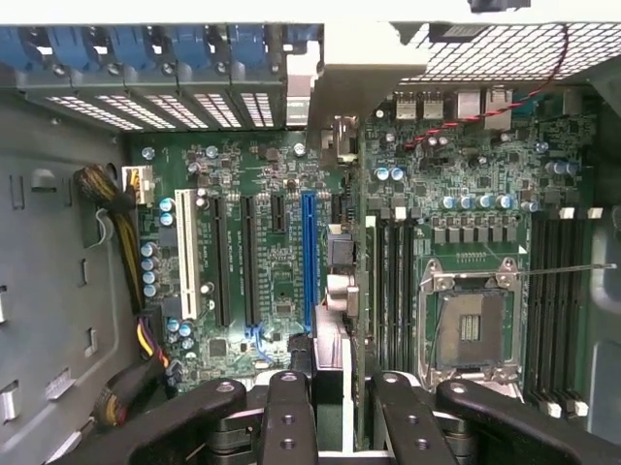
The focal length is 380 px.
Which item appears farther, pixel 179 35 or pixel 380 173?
pixel 380 173

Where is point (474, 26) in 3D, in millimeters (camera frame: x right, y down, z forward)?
(51, -65, 117)

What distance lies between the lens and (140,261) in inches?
10.01

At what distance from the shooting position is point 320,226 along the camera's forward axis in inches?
10.31

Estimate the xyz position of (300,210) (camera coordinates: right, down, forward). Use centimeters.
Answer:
(-0.6, -1.8, 26.1)

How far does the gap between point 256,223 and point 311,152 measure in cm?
6.1

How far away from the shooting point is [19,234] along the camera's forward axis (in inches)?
6.08

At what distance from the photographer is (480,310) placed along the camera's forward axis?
27.4 cm

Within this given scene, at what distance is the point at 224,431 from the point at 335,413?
0.115ft

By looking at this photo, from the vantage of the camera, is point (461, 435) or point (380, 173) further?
point (380, 173)

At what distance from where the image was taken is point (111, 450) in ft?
0.24

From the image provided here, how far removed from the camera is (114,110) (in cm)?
18.5

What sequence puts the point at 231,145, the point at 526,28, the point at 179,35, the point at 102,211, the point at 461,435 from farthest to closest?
the point at 231,145 → the point at 102,211 → the point at 526,28 → the point at 179,35 → the point at 461,435

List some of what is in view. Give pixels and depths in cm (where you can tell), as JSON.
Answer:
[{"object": "motherboard", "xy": [272, 242], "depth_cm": 26.2}, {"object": "gpu", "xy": [351, 291]}]

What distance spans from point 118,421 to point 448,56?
0.818 feet

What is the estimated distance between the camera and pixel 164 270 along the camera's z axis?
260mm

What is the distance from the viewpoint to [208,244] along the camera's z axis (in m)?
0.26

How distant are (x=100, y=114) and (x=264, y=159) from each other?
0.10 metres
